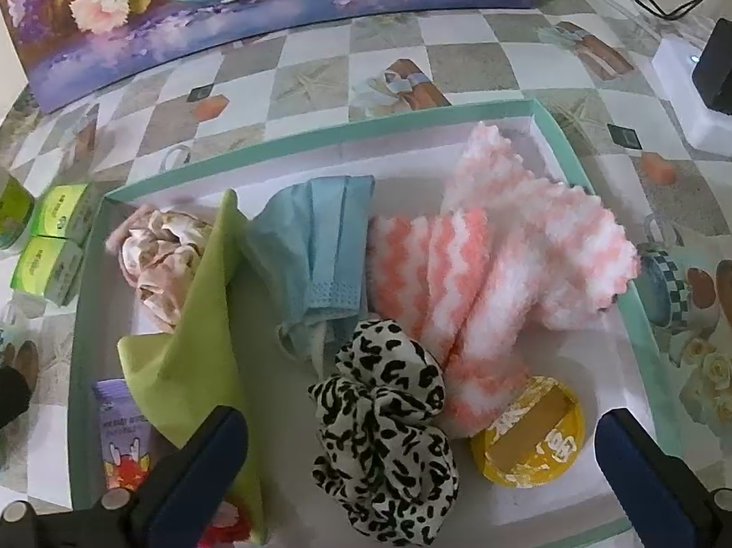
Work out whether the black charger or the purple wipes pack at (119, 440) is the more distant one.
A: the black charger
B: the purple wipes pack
A
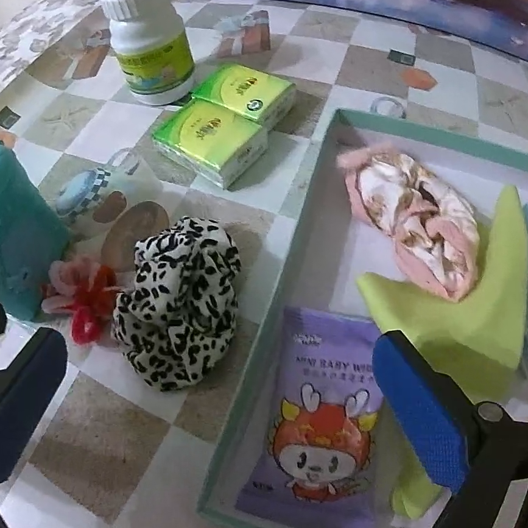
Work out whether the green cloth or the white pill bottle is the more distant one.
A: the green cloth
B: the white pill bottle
B
